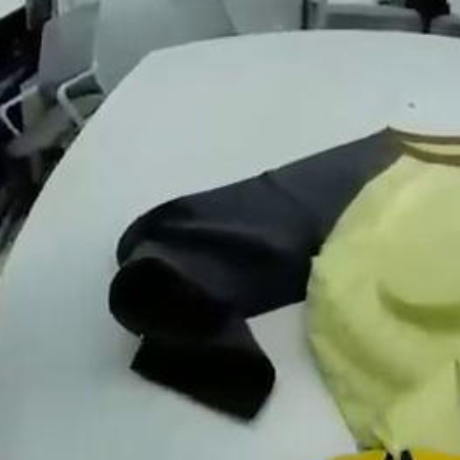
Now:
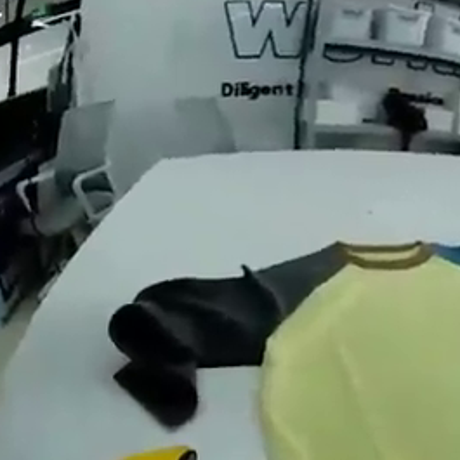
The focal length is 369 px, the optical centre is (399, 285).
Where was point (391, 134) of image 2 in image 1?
[410, 17]
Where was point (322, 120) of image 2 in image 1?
[334, 0]
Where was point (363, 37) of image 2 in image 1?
out of view
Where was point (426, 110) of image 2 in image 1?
out of view
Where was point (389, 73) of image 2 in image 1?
out of view
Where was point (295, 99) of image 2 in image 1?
out of view
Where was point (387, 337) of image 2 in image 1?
out of view
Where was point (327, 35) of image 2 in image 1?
out of view
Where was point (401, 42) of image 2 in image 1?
out of view
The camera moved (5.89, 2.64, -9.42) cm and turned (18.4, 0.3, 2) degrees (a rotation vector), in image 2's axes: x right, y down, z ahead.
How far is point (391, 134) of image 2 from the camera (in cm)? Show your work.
In image 1: (410, 17)
Lens distortion: too large to triangulate
Estimated depth ≈ 217.0 cm
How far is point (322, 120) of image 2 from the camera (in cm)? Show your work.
In image 1: (334, 0)
Lens distortion: too large to triangulate
Estimated depth ≈ 197.2 cm
